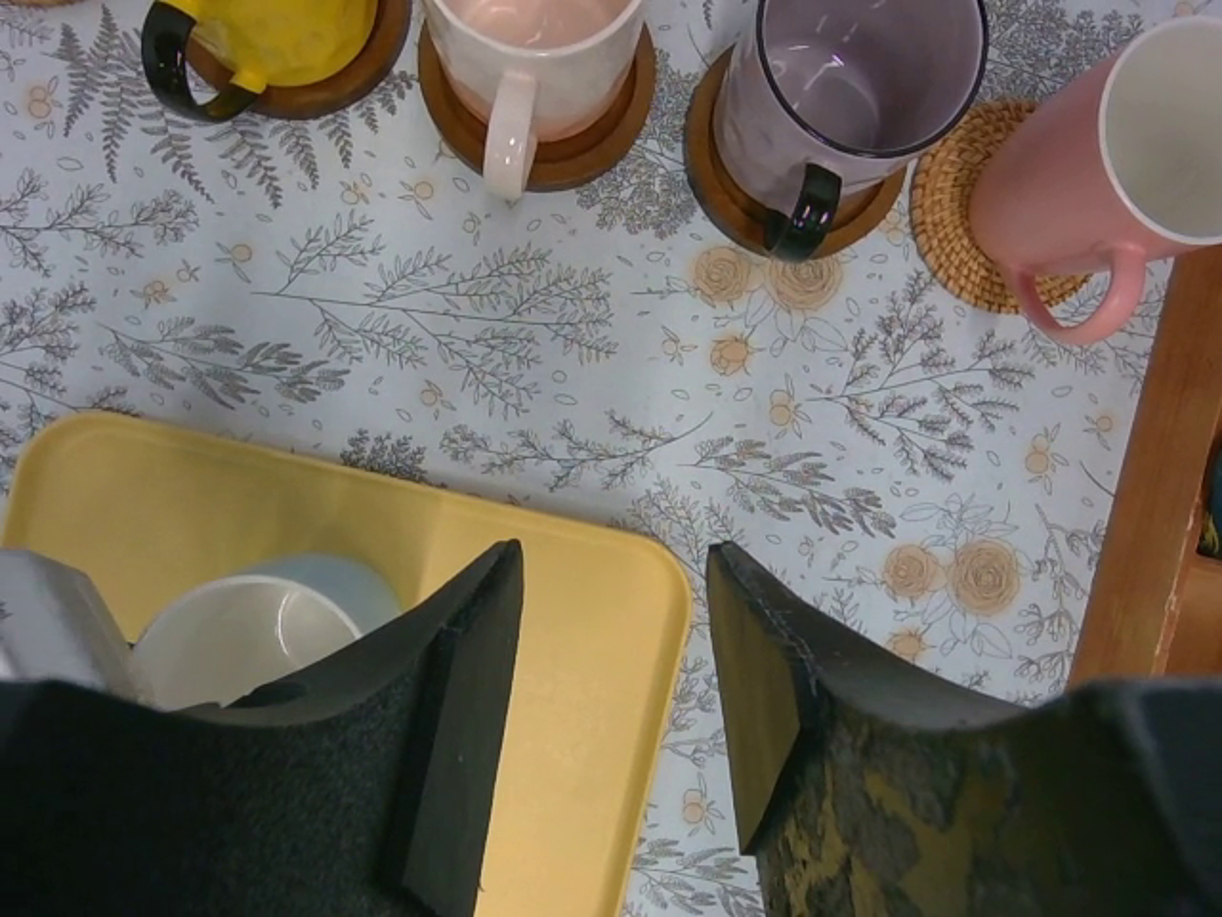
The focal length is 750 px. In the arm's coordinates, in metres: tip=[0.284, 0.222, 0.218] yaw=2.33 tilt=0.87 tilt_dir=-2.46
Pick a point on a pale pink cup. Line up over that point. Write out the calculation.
Pale pink cup: pixel (1104, 182)
Where the gripper would land: (580, 503)
Error right in the image ≈ 0.186 m
Error up in the image ≈ 0.121 m
Image right, in the arm's axes = (cos(yaw), sin(yaw)) = (cos(2.33), sin(2.33)) = (-0.688, 0.725)
Image up, in the arm's axes = (-sin(yaw), cos(yaw)) = (-0.725, -0.688)
Move = error right * image right + error up * image up = 0.186 * (-0.688, 0.725) + 0.121 * (-0.725, -0.688) = (-0.216, 0.052) m
Goal = tip + move = (0.284, 0.222) + (-0.216, 0.052) = (0.068, 0.274) m
Length of the move = sqrt((-0.216)^2 + 0.052^2) = 0.222 m
Lined up already (within 0.02 m)? 0.222 >= 0.02, so no
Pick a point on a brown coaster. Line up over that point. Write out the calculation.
Brown coaster: pixel (948, 170)
Where the gripper would land: (580, 503)
Error right in the image ≈ 0.182 m
Error up in the image ≈ 0.164 m
Image right, in the arm's axes = (cos(yaw), sin(yaw)) = (cos(2.33), sin(2.33)) = (-0.688, 0.725)
Image up, in the arm's axes = (-sin(yaw), cos(yaw)) = (-0.725, -0.688)
Move = error right * image right + error up * image up = 0.182 * (-0.688, 0.725) + 0.164 * (-0.725, -0.688) = (-0.244, 0.019) m
Goal = tip + move = (0.284, 0.222) + (-0.244, 0.019) = (0.040, 0.241) m
Length of the move = sqrt((-0.244)^2 + 0.019^2) = 0.245 m
Lined up already (within 0.02 m)? 0.245 >= 0.02, so no
